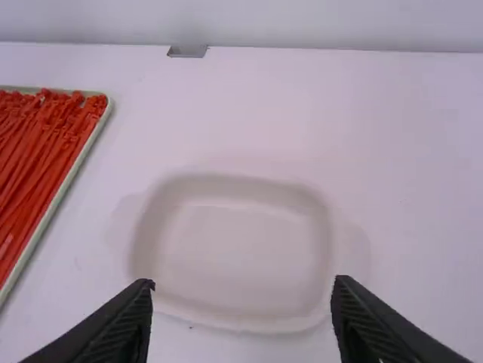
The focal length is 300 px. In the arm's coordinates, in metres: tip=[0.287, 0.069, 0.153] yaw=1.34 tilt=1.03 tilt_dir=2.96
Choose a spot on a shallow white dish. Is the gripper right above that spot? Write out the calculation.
Shallow white dish: pixel (234, 249)
Where the gripper would land: (266, 344)
Offset right in the image ≈ -0.028 m
Offset up in the image ≈ 0.086 m
Image right, in the arm's axes = (cos(yaw), sin(yaw)) = (cos(1.34), sin(1.34)) = (0.229, 0.973)
Image up, in the arm's axes = (-sin(yaw), cos(yaw)) = (-0.973, 0.229)
Move = offset right × image right + offset up × image up = -0.028 × (0.229, 0.973) + 0.086 × (-0.973, 0.229) = (-0.090, -0.008) m
Goal = tip + move = (0.287, 0.069) + (-0.090, -0.008) = (0.197, 0.061) m
Length of the move = √((-0.090)² + (-0.008)²) = 0.090 m
Lined up (within 0.02 m)? 0.090 ≥ 0.02, so no
